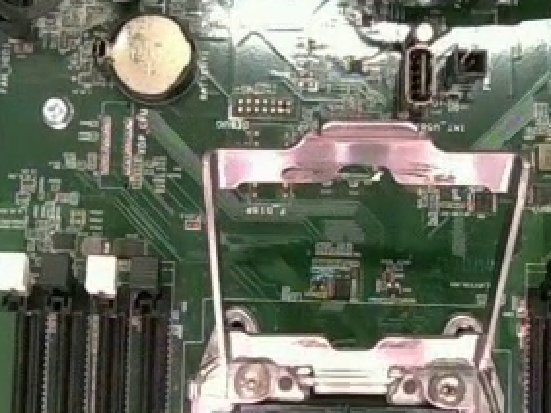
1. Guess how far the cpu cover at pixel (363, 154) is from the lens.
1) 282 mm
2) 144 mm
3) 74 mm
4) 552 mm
2
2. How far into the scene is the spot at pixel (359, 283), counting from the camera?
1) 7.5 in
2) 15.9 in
1
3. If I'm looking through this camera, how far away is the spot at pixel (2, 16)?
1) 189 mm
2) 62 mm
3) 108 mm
1
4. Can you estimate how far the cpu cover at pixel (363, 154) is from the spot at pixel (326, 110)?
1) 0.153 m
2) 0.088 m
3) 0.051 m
3
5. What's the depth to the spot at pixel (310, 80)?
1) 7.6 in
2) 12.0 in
1
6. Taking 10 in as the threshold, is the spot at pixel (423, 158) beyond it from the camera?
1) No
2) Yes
1
